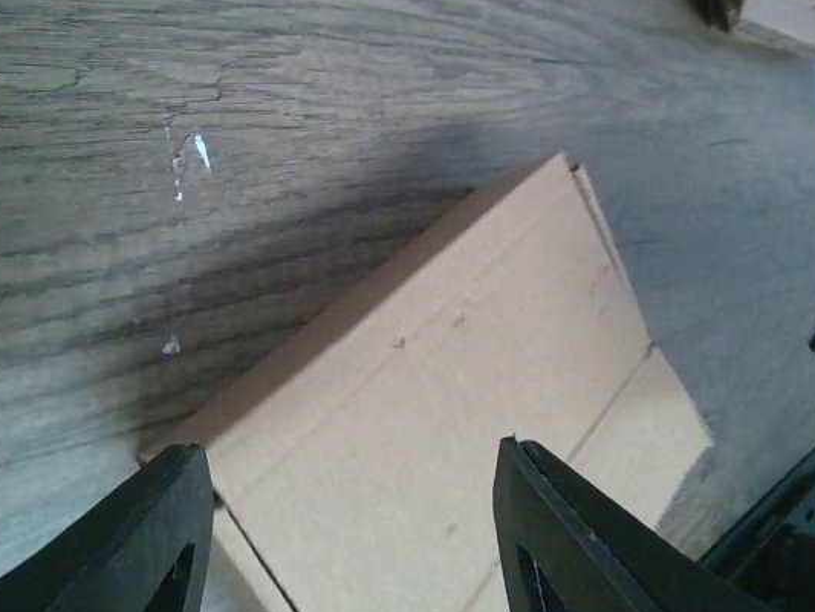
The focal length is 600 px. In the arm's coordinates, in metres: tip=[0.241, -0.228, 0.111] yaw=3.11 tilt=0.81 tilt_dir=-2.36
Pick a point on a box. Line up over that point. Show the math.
Box: pixel (352, 445)
Where the gripper would land: (214, 431)
Gap right in the picture ≈ 0.038 m
Gap up in the picture ≈ -0.007 m
Picture right, in the arm's axes = (cos(yaw), sin(yaw)) = (cos(3.11), sin(3.11)) = (-1.000, 0.032)
Picture up, in the arm's axes = (-sin(yaw), cos(yaw)) = (-0.032, -1.000)
Move = gap right * picture right + gap up * picture up = 0.038 * (-1.000, 0.032) + (-0.007) * (-0.032, -1.000) = (-0.038, 0.008) m
New position = tip + move = (0.241, -0.228) + (-0.038, 0.008) = (0.203, -0.220) m
Distance to move = sqrt((-0.038)^2 + 0.008^2) = 0.039 m
Already lined up (within 0.02 m)? 0.039 >= 0.02, so no
